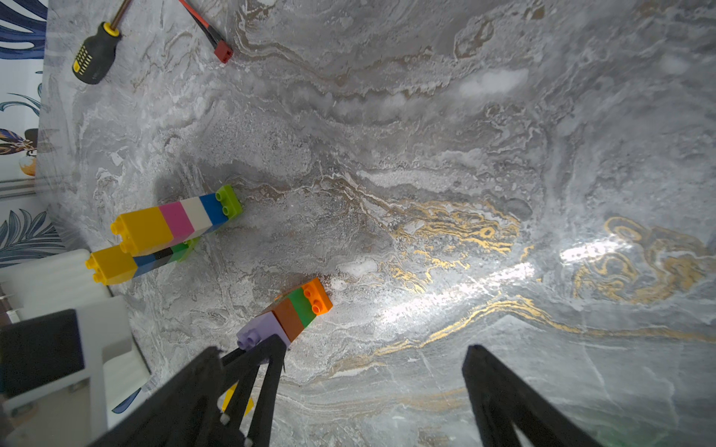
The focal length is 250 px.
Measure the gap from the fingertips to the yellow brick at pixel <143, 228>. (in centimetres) 21.3 centimeters
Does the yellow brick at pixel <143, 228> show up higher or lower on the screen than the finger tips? higher
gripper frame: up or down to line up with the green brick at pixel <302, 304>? down
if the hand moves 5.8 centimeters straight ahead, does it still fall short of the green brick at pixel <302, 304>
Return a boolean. true
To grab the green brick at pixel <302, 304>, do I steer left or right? left
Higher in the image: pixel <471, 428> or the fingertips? the fingertips
